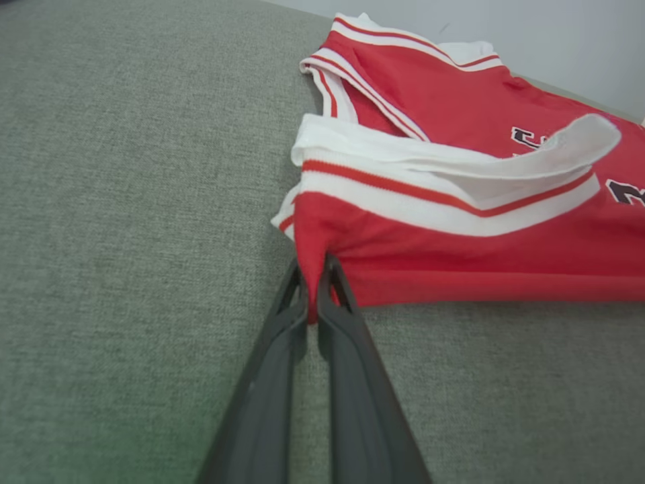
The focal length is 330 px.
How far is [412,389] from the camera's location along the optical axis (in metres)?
0.110

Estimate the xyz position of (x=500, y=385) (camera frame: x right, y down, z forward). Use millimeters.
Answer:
(63, 51, 119)

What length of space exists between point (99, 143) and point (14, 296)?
68 mm

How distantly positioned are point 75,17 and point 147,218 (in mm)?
173

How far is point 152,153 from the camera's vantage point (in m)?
0.134

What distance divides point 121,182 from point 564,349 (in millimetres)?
188

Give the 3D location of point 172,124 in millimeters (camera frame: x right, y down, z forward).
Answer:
(-70, -55, 146)

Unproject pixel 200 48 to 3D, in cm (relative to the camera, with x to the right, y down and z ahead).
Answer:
(-7.5, -11.9, 19.3)

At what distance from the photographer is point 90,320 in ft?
0.315

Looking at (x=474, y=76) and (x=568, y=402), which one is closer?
(x=568, y=402)

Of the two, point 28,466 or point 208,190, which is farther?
point 208,190

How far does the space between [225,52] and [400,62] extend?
4.77 inches

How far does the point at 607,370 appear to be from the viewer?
0.136 m

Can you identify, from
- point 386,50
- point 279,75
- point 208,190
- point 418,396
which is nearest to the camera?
point 418,396

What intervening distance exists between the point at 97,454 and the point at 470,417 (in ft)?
0.364

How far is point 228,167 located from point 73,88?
0.087 m

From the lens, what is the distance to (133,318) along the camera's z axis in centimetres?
10.0

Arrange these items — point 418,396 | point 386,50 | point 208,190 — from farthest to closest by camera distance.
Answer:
point 386,50 > point 208,190 > point 418,396

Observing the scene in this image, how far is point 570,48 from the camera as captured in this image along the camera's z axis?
1.863 feet

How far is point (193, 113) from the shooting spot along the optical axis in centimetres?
15.3

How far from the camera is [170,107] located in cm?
15.2

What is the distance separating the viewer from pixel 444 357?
11.8 centimetres

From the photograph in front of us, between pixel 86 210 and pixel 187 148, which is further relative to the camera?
pixel 187 148
